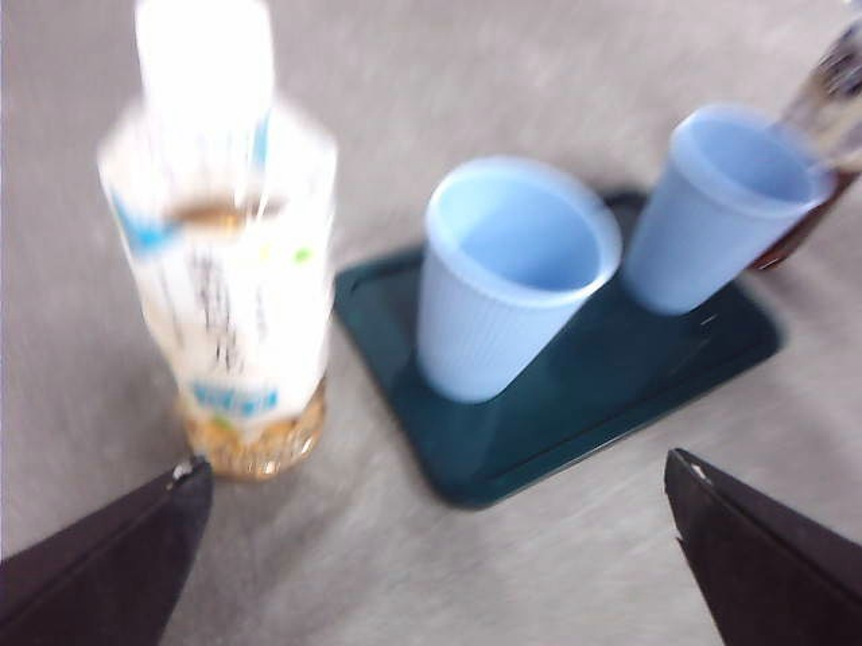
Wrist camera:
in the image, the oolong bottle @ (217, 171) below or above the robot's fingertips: Above.
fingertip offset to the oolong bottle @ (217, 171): 6.1 cm left, then 5.2 cm up, then 6.3 cm forward.
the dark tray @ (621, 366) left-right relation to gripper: Right.
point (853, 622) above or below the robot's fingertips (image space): Below.
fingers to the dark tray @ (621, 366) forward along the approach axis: 24.3 cm.
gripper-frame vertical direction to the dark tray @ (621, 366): Down.
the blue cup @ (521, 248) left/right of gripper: Right.
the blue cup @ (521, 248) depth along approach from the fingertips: 21.4 cm.
